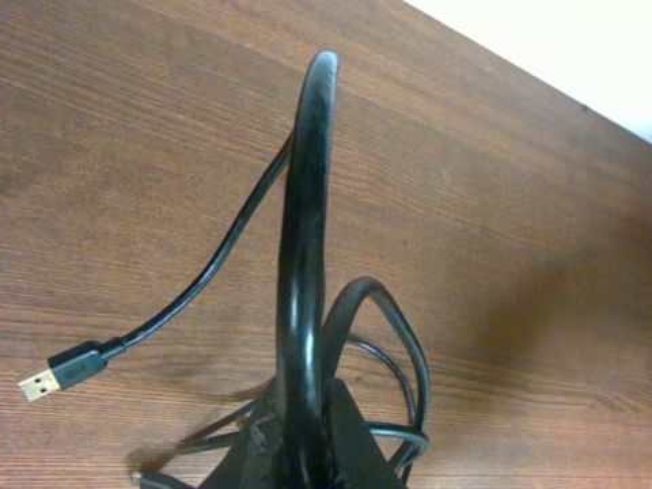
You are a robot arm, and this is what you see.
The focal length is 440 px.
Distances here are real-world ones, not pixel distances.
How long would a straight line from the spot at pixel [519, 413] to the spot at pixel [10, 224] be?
Somewhere around 48.3 cm.
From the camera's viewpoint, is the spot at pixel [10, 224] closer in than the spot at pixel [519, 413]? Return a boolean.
true
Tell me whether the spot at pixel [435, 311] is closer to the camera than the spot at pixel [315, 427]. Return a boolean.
false
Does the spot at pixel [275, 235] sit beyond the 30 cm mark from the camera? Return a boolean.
true
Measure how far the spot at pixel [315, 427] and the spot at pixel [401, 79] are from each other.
It's about 46.5 cm.
